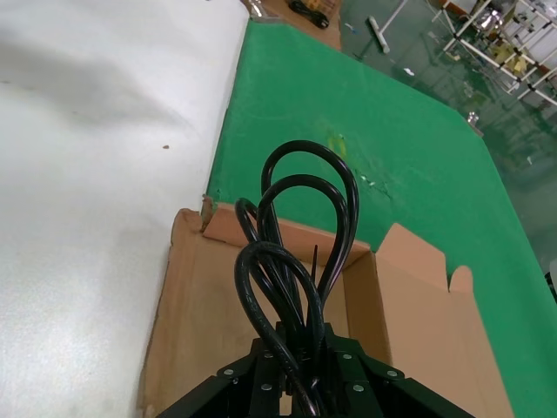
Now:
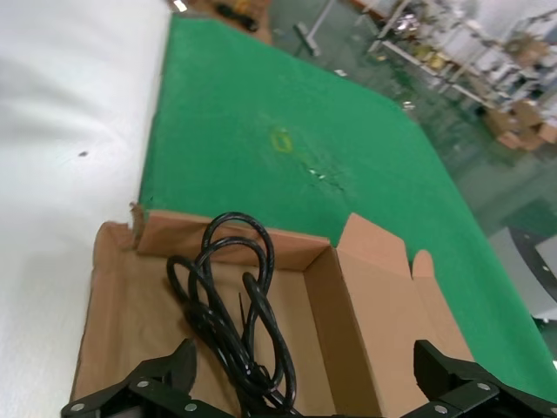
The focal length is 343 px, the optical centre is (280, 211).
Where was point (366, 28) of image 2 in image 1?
[445, 24]
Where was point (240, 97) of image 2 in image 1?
[303, 101]
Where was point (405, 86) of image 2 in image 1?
[479, 89]
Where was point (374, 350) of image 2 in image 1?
[398, 350]
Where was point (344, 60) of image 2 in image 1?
[414, 58]
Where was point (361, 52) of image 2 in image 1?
[435, 50]
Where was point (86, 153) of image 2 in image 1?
[168, 147]
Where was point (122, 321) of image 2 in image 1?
[186, 291]
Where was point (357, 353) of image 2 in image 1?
[381, 349]
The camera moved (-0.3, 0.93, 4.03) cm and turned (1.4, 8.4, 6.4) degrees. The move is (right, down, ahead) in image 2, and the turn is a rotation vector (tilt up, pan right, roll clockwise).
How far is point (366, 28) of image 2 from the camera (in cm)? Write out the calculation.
Match in image 1: (445, 24)
Lens distortion: small
With the camera's turn undone = (445, 24) rotated by (-1.4, -8.4, -6.4) degrees = (366, 31)
Shift in y = 31 - 28 = 3 px, too small to triangulate
Depth ≈ 451.7 cm
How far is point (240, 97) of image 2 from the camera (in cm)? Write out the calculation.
Match in image 1: (303, 101)
Lens distortion: small
With the camera's turn undone = (303, 101) rotated by (-1.4, -8.4, -6.4) degrees = (241, 111)
Shift in y = 111 - 97 = 14 px
Pixels from centre = 111 - 211 = -100 px
Depth = (focal length * move down - pixels from centre * move ahead) / shift = (343 * 0.93 - (-100) * 4.03) / 14 = (318.99 - (-403)) / 14 = 721.99 / 14 = 51.6 cm
